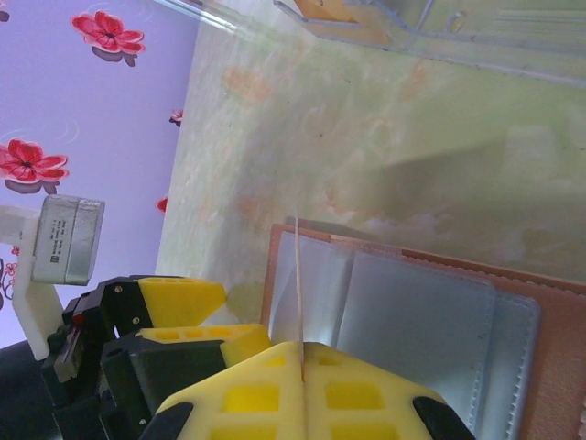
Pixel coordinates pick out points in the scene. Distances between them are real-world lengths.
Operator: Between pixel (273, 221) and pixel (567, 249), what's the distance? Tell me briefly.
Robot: approx 16.3 centimetres
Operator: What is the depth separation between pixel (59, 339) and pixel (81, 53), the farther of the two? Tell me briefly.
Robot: Around 45.9 centimetres, I think.
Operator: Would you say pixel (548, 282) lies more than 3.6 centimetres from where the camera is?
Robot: Yep.
